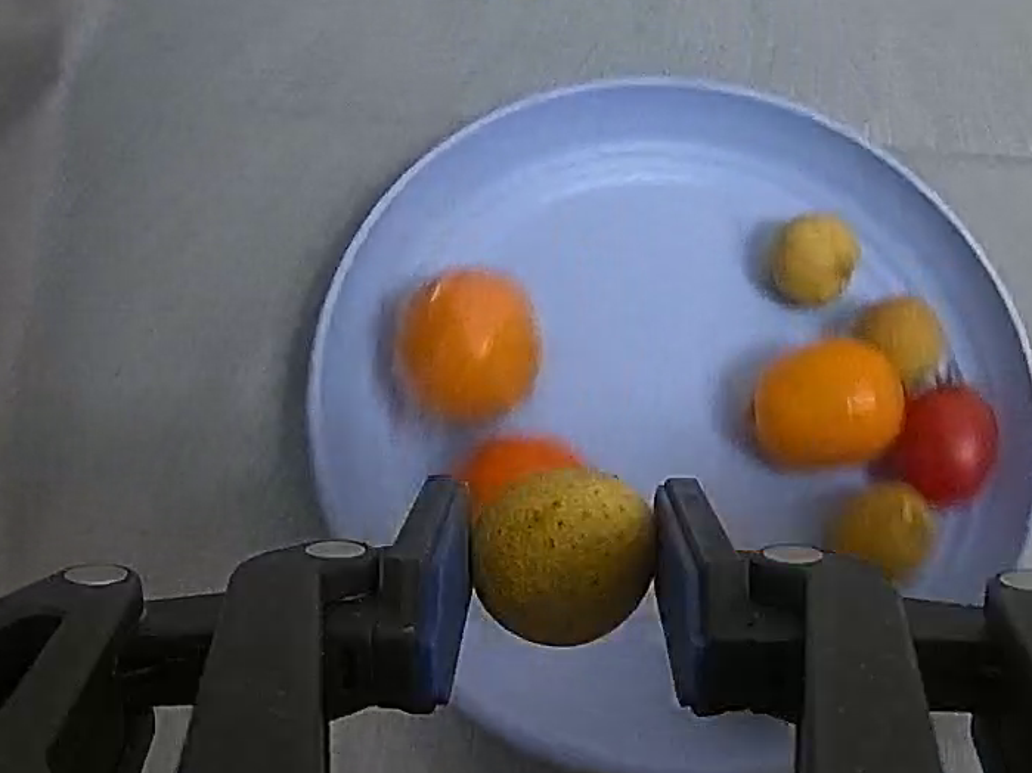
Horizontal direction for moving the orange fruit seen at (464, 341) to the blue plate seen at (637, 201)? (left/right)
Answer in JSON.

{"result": "right"}

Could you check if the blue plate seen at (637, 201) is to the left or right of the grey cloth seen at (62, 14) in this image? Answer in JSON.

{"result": "right"}

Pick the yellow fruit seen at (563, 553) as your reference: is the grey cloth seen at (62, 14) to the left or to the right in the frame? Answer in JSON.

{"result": "left"}

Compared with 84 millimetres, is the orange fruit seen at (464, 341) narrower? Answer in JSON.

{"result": true}

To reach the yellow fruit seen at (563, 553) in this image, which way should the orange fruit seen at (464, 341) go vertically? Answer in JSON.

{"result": "down"}

